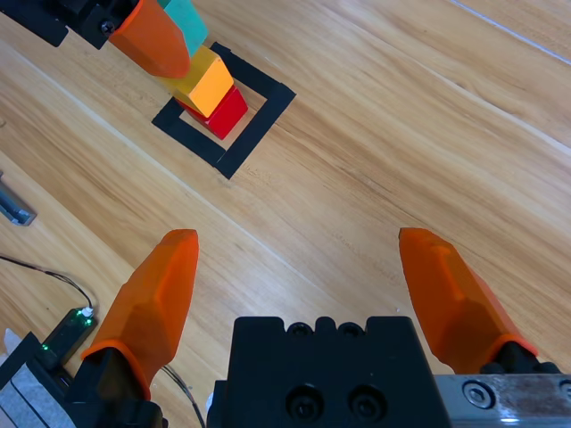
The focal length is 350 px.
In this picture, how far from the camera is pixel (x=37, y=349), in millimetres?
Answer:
About 322 mm.
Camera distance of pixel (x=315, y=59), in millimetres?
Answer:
About 330 mm.
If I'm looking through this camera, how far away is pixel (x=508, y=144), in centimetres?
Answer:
About 29.5 cm.
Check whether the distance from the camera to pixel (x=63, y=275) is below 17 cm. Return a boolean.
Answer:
False
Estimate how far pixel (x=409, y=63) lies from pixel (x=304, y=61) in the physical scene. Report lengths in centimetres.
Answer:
About 9.6 cm.
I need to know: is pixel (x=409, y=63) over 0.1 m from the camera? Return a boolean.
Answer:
True
